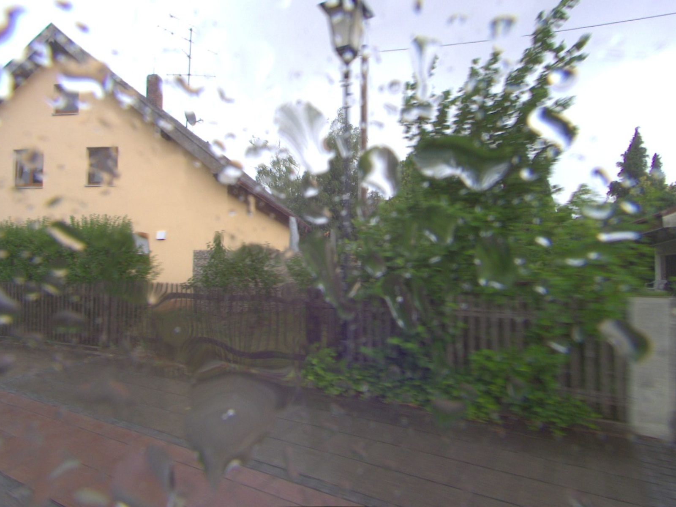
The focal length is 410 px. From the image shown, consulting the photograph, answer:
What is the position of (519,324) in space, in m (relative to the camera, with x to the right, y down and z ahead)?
(1.73, 0.65, 3.99)

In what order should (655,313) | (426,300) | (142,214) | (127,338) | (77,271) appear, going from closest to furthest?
1. (655,313)
2. (426,300)
3. (127,338)
4. (77,271)
5. (142,214)

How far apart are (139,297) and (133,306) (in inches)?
17.9

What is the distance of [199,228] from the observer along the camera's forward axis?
12619 mm

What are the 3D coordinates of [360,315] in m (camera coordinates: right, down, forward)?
(0.27, 0.71, 4.91)

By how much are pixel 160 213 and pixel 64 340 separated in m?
6.29

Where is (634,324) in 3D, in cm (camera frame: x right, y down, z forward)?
(246, 57, 350)

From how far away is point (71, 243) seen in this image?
7338 mm

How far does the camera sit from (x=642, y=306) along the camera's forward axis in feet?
11.2

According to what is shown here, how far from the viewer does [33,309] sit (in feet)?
24.3

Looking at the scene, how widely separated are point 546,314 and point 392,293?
4.47ft

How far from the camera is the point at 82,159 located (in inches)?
517

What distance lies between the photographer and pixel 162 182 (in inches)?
503

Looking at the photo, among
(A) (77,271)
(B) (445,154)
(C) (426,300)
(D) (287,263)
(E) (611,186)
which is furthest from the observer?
(E) (611,186)

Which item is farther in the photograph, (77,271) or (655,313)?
(77,271)

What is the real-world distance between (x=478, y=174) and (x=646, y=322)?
1898mm

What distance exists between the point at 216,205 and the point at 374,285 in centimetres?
908

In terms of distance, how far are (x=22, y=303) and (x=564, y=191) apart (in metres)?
9.10

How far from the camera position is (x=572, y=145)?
459 centimetres

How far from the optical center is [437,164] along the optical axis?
17.2 feet

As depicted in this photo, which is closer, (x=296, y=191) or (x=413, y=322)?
(x=413, y=322)

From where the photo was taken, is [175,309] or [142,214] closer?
[175,309]

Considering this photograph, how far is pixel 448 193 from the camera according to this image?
467 centimetres
